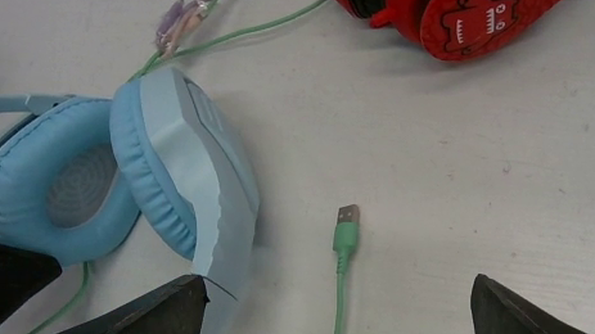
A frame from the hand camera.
If the image were mirrored left to right before planning, on which side, right or left, would the headphones at (72,175) appear?
Options: right | left
Answer: right
If the gripper is at the image centre, which way, left or right, must it move in the image to get away from the headphones at (72,175)?
Options: right | left
Answer: right
Suppose a hand presses on the camera-view left side of the blue ear cup at (62,202) and shoves it sideways; will the blue ear cup at (62,202) go away from the gripper or toward the gripper?
Options: toward the gripper | away from the gripper
Answer: toward the gripper
